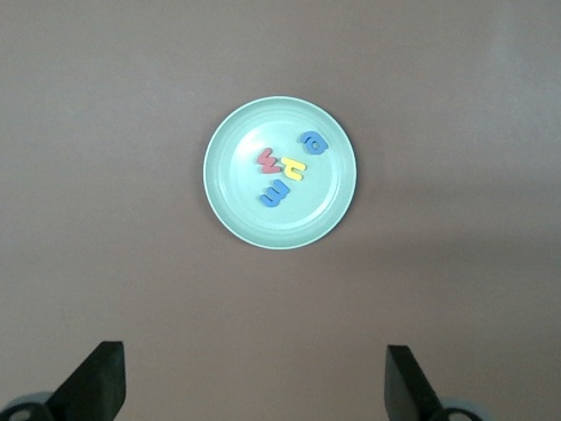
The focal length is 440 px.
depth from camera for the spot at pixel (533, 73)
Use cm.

57.5 centimetres

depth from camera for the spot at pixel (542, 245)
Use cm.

60.8 centimetres

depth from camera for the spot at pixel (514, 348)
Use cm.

63.0 centimetres

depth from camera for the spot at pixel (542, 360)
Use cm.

63.2 centimetres

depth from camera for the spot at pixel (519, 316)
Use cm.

62.4 centimetres

